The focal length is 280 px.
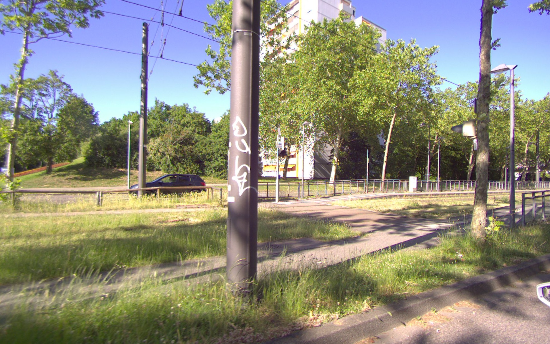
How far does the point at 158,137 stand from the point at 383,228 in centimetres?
3575

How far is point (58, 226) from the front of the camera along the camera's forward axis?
696cm

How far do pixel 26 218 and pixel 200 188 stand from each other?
356 inches

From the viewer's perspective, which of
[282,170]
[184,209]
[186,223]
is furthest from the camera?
[282,170]

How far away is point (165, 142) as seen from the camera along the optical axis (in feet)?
125

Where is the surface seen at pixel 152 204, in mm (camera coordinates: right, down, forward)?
(-5337, 1237, 12094)

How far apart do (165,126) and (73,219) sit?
34584 mm

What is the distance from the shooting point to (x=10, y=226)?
6655 millimetres

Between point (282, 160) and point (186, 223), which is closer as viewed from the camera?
point (186, 223)

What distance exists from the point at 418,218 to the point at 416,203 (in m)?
4.70

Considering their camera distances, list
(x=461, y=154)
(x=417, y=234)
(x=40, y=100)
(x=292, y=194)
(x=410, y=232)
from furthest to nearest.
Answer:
(x=461, y=154), (x=40, y=100), (x=292, y=194), (x=410, y=232), (x=417, y=234)

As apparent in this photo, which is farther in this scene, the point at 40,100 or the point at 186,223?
the point at 40,100

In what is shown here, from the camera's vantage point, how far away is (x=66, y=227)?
22.8 ft

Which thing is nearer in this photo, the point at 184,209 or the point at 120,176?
the point at 184,209

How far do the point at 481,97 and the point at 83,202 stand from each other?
1377 centimetres

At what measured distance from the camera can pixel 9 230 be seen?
21.2ft

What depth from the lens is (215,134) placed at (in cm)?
4081

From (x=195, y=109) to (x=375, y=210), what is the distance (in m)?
36.7

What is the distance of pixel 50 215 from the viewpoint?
8.59 m

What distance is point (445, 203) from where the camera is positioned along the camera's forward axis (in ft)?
46.0

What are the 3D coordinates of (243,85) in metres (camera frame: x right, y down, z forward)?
(-0.35, -0.87, 2.87)

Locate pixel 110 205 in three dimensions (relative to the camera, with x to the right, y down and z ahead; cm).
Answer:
(-685, 126, 1157)

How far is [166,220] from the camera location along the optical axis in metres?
8.39
